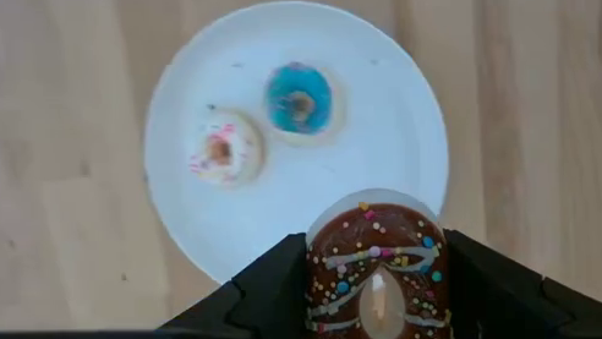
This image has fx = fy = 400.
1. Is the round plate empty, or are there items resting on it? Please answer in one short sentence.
The plate is not empty, as there are items resting on it.
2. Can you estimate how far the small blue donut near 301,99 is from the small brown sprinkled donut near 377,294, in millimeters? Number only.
173
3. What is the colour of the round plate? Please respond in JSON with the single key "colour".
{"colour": "white"}
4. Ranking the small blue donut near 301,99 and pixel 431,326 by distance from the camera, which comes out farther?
small blue donut near 301,99
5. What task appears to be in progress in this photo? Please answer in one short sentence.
A gripper appears to be moving a donut to or from a plate.
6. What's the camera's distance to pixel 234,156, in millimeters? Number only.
258
